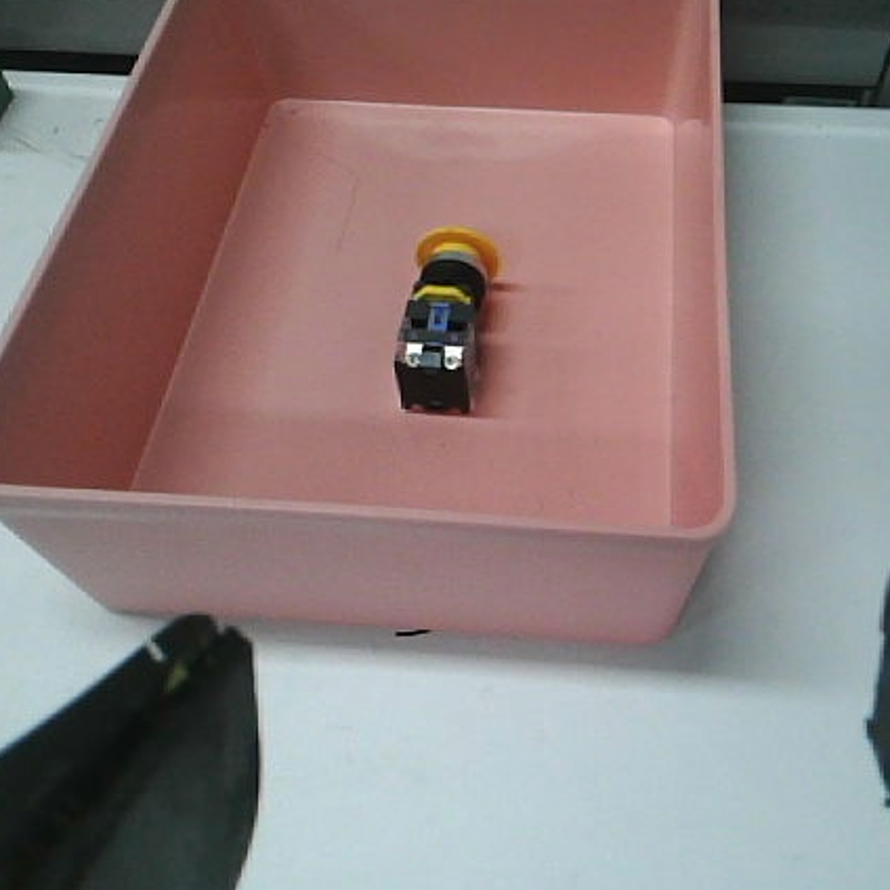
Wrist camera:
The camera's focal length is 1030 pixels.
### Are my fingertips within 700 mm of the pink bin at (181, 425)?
yes

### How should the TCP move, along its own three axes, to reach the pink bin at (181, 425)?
left: 157 mm, down: 94 mm and forward: 310 mm

